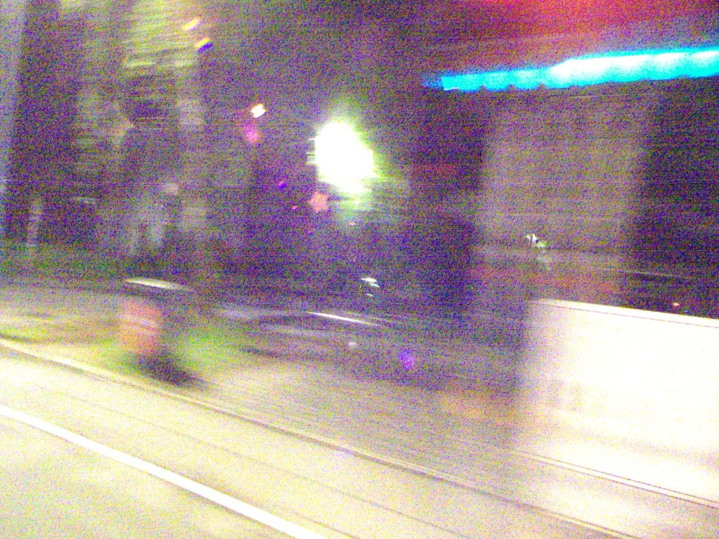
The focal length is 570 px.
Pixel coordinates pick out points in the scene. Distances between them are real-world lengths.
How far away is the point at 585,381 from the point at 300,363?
518 centimetres

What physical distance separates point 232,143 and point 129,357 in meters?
6.42

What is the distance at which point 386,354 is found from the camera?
10715mm

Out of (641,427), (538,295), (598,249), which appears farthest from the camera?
(598,249)

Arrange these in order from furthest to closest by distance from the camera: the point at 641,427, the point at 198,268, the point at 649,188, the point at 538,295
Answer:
the point at 649,188 > the point at 198,268 > the point at 641,427 > the point at 538,295

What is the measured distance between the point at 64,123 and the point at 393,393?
91.2 feet

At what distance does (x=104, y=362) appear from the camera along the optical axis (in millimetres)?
6790

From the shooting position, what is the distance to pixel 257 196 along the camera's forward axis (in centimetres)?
6231

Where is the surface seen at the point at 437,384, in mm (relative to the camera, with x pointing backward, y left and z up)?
(-8220, -1119, -1594)

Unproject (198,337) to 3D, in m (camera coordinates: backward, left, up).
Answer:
(-9.25, 2.65, -1.08)

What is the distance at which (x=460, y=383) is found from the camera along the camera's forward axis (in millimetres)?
8561

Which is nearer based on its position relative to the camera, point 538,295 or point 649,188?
point 538,295

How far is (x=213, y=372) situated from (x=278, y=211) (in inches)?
2344

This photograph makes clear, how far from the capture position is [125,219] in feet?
104

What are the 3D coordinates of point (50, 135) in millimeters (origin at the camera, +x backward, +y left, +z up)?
(-26438, 14461, 6029)

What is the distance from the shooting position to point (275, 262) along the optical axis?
3495 centimetres

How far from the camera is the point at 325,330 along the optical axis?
14191mm

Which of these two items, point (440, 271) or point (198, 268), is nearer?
point (198, 268)

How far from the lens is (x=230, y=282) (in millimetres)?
31179

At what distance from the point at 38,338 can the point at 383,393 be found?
5.56 meters

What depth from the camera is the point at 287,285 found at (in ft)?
118

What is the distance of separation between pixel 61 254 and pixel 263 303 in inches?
343

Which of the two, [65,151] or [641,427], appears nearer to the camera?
[641,427]
